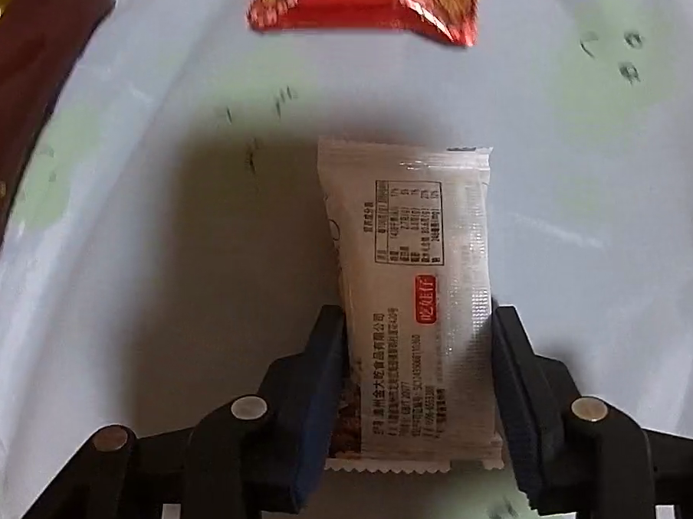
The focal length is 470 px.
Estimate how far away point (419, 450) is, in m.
0.10
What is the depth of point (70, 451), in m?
0.11
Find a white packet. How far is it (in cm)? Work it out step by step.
Pixel: (408, 210)
Opposite edges: (344, 307), (491, 302)
Span in pixels = √((491 - 344)² + (307 - 302)²) = 147 px
Actual span ≈ 3.6 cm
Distance = focal length · actual span / span in pixels = 470 · 3.6 / 147 = 11.5 cm
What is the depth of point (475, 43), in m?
0.16
